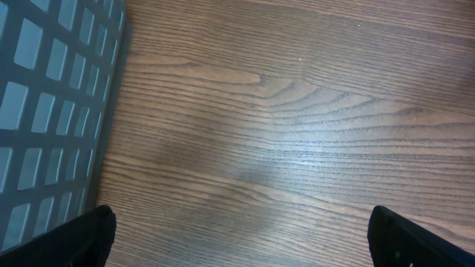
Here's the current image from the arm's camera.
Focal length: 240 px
[request] distance left right from fingers to the grey lattice basket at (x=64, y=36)? Use cm. Roughly is fine. Count right as positive.
[reply] -12
[request] How far should the end effector advance along its axis to be level with the grey lattice basket? Use cm. Roughly is fine.
[reply] 10
